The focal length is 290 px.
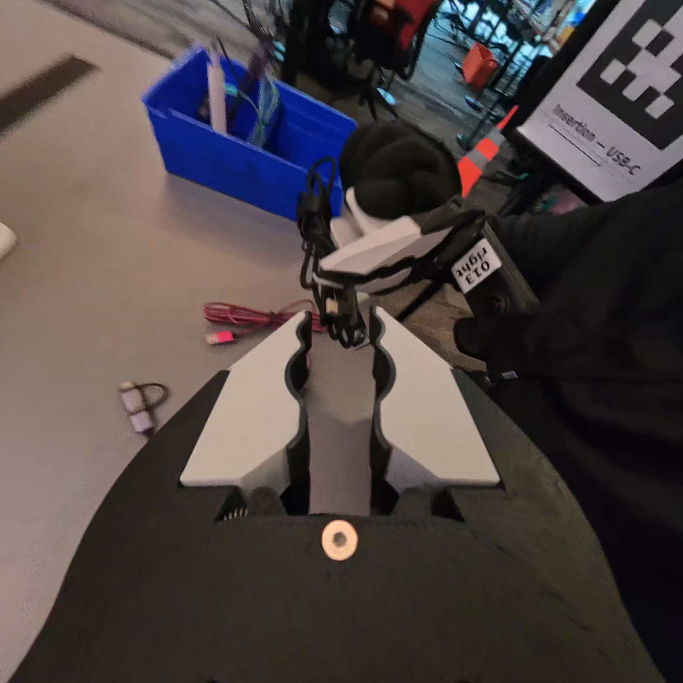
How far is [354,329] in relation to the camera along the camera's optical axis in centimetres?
15.9

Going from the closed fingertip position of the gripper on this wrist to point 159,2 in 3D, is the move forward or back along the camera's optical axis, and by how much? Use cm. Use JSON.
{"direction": "forward", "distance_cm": 185.5}

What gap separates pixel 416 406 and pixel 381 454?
0.057 feet

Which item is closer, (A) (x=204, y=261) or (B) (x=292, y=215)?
(A) (x=204, y=261)

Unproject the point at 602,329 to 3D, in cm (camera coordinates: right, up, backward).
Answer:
(28.0, 1.3, -30.7)

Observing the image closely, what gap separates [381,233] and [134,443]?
1.012ft

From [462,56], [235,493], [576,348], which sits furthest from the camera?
[462,56]

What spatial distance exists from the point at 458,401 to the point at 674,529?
0.913 feet

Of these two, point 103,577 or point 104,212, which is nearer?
point 103,577

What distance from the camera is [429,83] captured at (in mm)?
3258

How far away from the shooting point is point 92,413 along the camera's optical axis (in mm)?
286

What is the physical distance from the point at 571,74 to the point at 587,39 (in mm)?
35

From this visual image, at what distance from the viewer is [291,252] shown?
1.559ft

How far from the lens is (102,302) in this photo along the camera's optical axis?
33.7cm

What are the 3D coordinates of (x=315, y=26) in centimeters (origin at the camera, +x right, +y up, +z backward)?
(-18.7, 225.0, -204.7)

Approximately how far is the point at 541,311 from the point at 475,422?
37.4 cm

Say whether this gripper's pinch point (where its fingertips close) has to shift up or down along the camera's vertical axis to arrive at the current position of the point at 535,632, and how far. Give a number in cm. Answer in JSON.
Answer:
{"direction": "down", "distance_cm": 5.6}

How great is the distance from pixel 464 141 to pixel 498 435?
11.594 feet

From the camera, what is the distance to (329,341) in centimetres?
42.4

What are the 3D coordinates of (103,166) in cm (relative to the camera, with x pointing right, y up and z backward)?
(-34.9, 25.7, -42.0)

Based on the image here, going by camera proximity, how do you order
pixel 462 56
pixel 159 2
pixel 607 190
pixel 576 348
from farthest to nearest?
pixel 462 56, pixel 159 2, pixel 607 190, pixel 576 348

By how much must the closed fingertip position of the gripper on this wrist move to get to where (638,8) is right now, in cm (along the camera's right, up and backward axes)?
(35.7, 38.6, -19.4)

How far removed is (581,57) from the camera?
393 millimetres

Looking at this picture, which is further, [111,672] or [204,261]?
[204,261]

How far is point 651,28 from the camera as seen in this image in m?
0.348

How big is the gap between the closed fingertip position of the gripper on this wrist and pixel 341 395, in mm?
258

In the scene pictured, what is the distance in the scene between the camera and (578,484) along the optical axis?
0.879 ft
